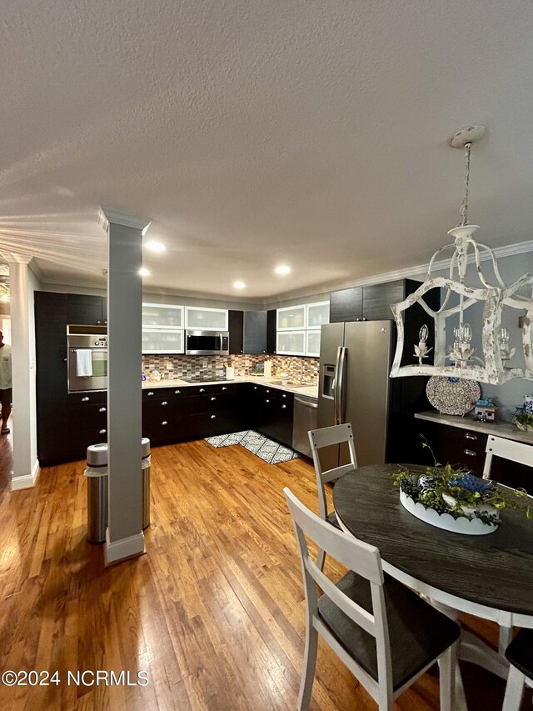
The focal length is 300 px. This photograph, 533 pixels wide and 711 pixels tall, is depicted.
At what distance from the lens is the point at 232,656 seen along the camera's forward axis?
1509mm

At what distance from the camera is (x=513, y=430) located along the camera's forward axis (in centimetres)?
242

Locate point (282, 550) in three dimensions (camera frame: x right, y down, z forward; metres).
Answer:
(0.12, 1.48, 2.29)

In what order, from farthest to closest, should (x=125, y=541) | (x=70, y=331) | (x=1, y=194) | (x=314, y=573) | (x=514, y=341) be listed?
(x=70, y=331), (x=514, y=341), (x=125, y=541), (x=1, y=194), (x=314, y=573)

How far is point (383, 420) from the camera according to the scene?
2906 millimetres

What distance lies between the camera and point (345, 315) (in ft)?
11.8

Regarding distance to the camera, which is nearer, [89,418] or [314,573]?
[314,573]

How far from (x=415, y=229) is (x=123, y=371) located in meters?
2.37

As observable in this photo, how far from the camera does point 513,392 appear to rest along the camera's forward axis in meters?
2.66

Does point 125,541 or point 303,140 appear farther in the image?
point 125,541

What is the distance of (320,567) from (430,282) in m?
1.86

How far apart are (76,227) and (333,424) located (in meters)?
3.06

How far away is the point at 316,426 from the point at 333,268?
1.94 metres

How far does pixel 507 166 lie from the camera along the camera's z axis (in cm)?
143

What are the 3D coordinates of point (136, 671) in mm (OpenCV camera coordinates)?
(-623, 1509, 1434)

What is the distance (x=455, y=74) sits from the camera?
0.94 meters

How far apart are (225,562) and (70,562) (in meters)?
1.10

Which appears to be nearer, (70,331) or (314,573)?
(314,573)

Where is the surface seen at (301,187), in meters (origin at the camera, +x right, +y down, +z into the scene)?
(0.19, -0.93, 1.66)

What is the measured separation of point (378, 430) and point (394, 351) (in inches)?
31.2

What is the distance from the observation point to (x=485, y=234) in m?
2.33

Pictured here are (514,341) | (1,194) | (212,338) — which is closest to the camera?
(1,194)

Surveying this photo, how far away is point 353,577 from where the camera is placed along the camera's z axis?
1.36 metres
